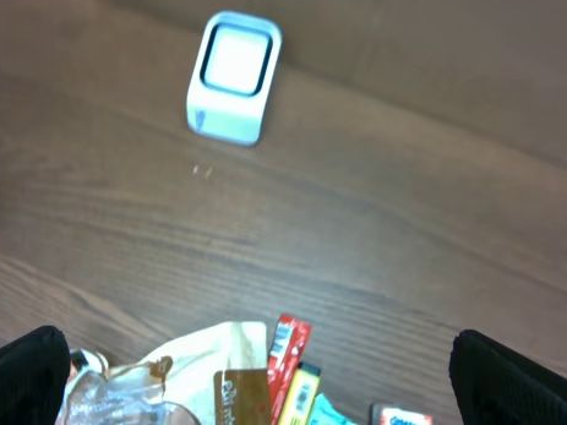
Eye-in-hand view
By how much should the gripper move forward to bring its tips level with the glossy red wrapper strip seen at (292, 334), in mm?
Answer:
239 millimeters ahead.
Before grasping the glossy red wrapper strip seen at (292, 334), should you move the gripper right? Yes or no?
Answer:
Yes.
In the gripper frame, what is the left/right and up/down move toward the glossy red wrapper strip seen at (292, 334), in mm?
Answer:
Move 29 millimeters right and 218 millimeters down.
